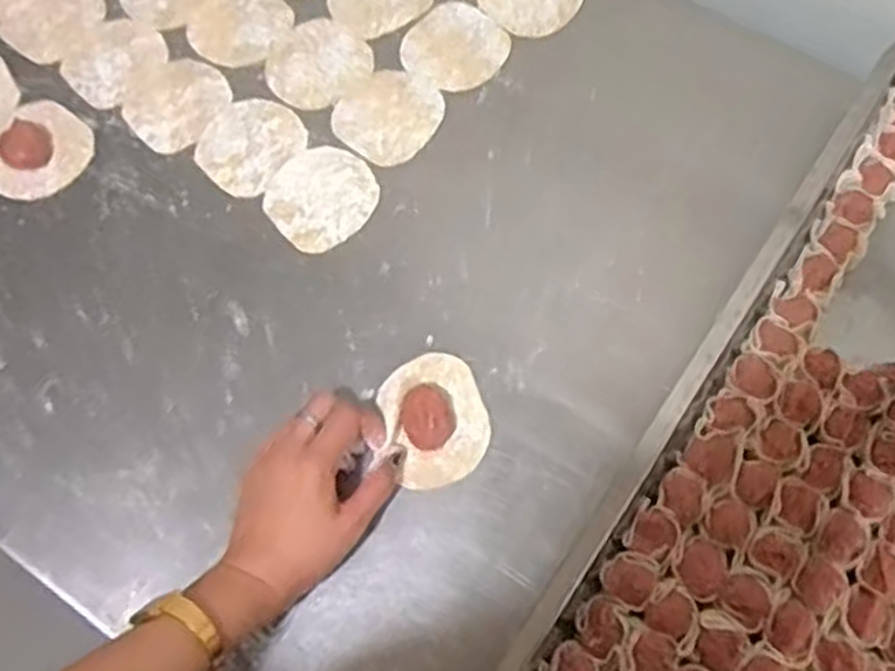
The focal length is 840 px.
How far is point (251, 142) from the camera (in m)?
0.640
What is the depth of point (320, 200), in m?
0.618
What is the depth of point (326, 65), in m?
0.669
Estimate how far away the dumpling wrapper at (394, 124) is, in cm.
65.0
